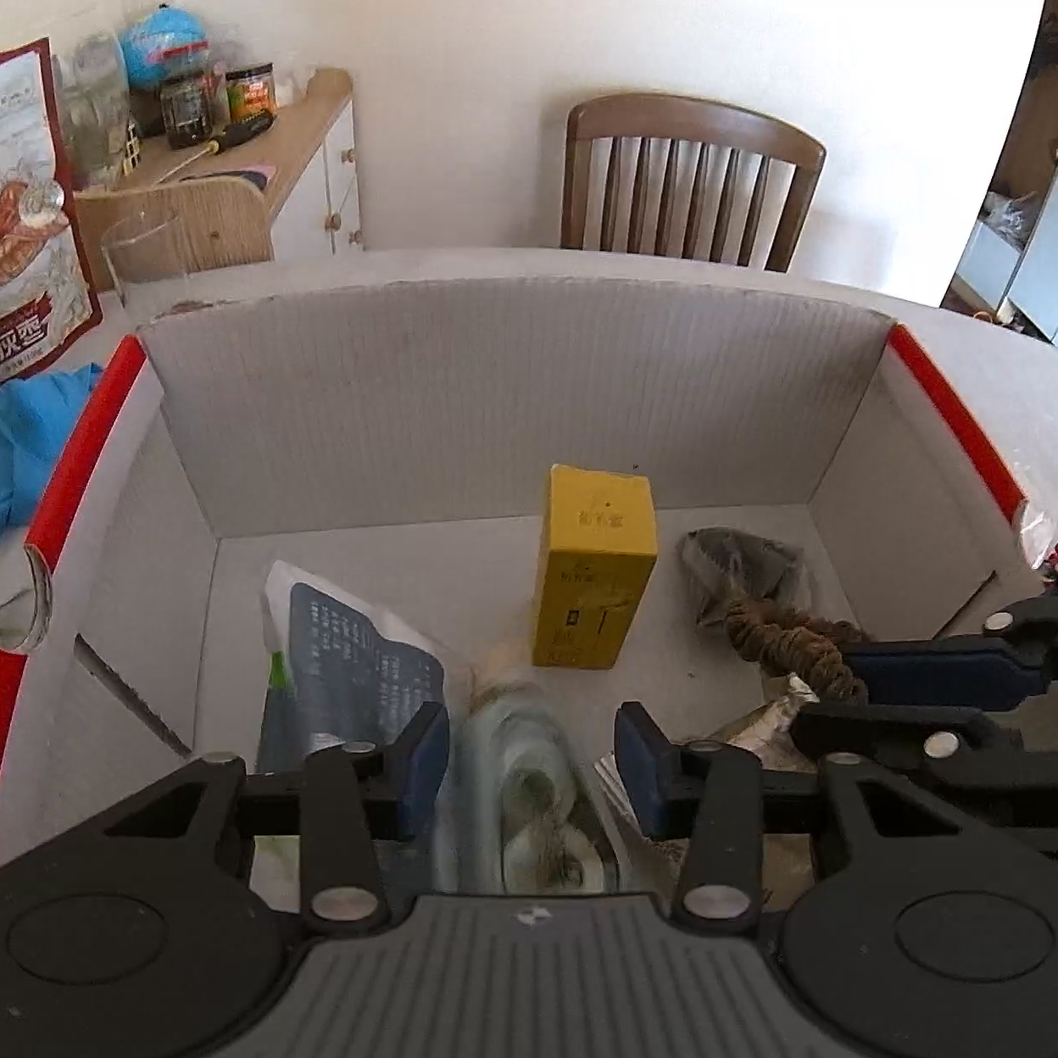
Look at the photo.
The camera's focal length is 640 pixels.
Question: In a horizontally flipped print of this photo, which half, left or right, should you tell a friend to check for the wooden chair at (692, 187)?
Answer: Left

Question: Which of the wooden chair at (692, 187) or the dark packet at (743, 560) would a ball rolled straight from the camera at constant speed hit first, if aimed at each in turn?
Answer: The dark packet

Question: Which side of the photo, bottom or top, should a crop start from so that the dark packet at (743, 560) disappears before the wooden chair at (692, 187)?
Answer: Bottom

